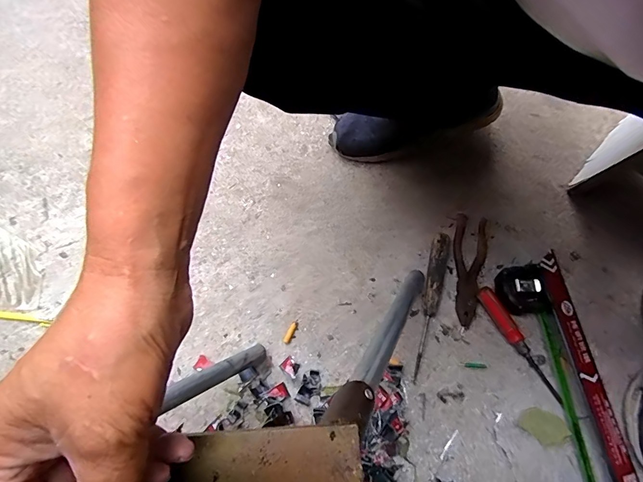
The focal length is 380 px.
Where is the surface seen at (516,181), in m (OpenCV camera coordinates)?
(0.335, -0.102, 0.653)

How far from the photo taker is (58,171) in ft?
2.161

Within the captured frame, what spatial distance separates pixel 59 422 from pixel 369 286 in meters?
0.475

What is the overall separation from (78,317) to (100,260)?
27 millimetres

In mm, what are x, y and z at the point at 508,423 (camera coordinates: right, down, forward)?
(263, 256, 534)

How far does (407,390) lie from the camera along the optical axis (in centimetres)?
54.6

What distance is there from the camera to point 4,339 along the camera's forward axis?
57.4cm

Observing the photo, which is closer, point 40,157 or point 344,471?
point 344,471

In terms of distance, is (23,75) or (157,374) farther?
(23,75)

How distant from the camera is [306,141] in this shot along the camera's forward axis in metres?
0.673

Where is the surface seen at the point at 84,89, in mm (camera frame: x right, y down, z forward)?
(-441, -282, 708)

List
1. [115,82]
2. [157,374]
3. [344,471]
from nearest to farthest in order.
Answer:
1. [157,374]
2. [115,82]
3. [344,471]

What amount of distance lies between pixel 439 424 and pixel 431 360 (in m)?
0.087

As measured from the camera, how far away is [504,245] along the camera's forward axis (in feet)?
2.016

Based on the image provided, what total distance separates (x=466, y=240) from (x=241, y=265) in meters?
0.365

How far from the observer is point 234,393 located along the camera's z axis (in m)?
0.547

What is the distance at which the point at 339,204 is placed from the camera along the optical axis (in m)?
0.638

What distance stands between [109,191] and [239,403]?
1.445 ft

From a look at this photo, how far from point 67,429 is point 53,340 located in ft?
0.124

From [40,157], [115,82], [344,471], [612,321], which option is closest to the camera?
[115,82]

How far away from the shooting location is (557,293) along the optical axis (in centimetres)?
56.9

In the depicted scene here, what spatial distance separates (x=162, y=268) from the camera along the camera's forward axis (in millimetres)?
189

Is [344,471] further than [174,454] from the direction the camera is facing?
Yes
